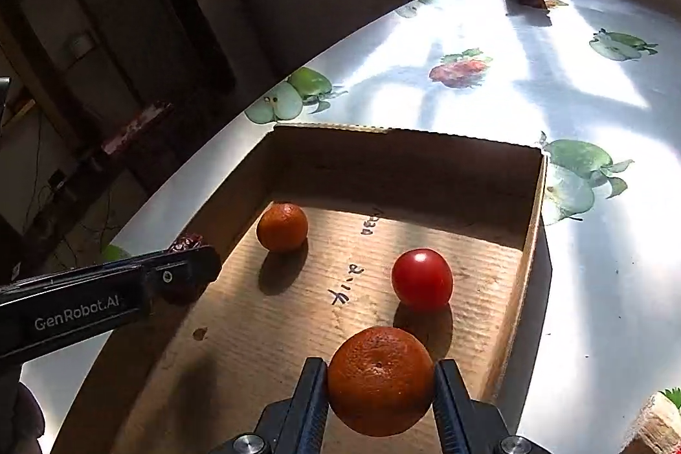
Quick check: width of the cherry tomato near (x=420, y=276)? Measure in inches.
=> 1.1 in or so.
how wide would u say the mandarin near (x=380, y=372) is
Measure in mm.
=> 30 mm or so.
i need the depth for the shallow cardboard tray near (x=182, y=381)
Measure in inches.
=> Somewhere near 8.3 in.
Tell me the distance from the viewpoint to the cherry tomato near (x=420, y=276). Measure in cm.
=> Around 18.3 cm.
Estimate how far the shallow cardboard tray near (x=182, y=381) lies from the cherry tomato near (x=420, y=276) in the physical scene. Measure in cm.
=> That's roughly 15.2 cm.
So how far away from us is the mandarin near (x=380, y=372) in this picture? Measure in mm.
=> It's roughly 107 mm from the lens.
